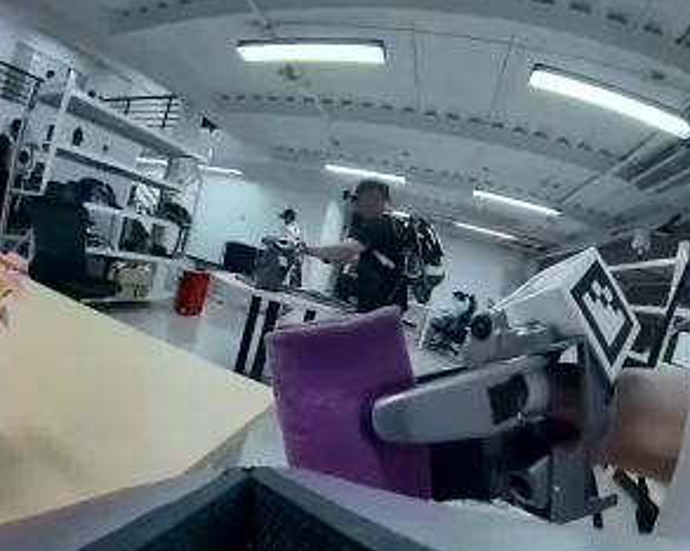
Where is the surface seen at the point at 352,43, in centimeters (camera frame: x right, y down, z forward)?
(12.2, -167.8, 240.2)

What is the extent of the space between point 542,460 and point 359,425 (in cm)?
11.9

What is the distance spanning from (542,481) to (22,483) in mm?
398

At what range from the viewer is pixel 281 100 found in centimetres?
439.4

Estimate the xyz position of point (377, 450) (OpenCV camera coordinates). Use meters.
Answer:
(0.021, 0.093, 0.182)

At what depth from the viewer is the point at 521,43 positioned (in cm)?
248.8

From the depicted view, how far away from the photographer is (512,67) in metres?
2.828

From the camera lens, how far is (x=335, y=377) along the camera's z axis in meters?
0.189

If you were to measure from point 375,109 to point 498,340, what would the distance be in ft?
14.703

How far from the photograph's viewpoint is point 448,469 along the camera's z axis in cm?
21.7

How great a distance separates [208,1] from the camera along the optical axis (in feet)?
7.999

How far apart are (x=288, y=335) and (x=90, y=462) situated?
0.900 feet

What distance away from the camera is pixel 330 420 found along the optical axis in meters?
0.184

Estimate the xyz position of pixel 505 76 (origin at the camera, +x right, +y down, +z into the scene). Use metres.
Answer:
(1.483, -1.738, 2.993)

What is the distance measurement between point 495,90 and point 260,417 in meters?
3.747

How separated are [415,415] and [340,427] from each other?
40 millimetres

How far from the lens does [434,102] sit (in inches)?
150.44

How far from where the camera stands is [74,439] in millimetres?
282
